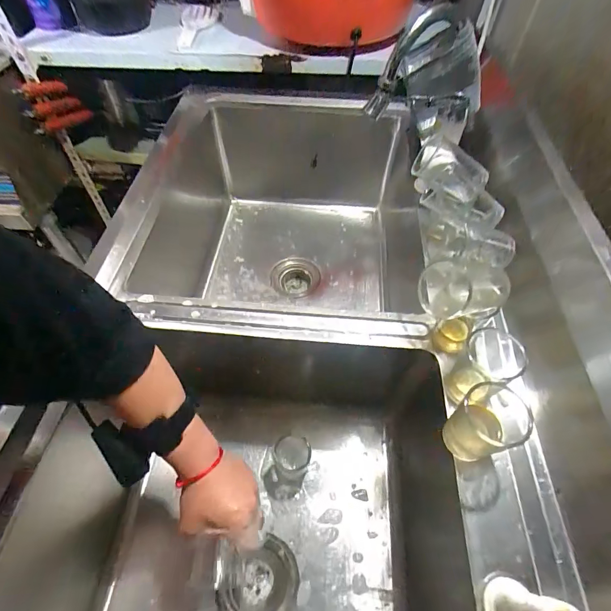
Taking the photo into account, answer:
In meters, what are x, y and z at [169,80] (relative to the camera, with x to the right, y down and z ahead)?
(-0.300, -0.495, 0.783)

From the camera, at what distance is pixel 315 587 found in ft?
1.617

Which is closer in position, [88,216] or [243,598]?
[243,598]

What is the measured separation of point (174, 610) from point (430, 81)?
0.799 metres

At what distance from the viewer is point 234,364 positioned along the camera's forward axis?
1.697 ft

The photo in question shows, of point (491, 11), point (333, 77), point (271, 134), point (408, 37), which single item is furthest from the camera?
point (271, 134)

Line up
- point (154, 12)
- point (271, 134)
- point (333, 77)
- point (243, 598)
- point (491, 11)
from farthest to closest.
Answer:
point (154, 12), point (271, 134), point (333, 77), point (491, 11), point (243, 598)

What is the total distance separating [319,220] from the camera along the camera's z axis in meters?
0.926

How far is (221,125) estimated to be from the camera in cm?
83.9

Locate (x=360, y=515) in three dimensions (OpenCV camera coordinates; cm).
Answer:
(8.4, 31.8, 53.8)

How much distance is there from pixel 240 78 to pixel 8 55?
20.40 inches

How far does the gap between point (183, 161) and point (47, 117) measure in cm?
31.4

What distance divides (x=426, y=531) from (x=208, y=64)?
3.218 feet

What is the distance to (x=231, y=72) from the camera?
79.1cm

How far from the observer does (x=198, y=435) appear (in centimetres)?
38.2

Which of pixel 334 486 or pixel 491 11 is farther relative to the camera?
pixel 491 11

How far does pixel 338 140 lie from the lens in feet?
2.795

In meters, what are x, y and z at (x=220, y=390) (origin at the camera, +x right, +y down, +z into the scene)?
(-0.138, 0.138, 0.582)

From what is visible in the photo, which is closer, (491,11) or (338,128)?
(491,11)

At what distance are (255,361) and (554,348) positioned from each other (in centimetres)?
37.6

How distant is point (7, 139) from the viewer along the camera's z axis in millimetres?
880

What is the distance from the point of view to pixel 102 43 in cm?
74.6

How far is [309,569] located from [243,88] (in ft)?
2.978
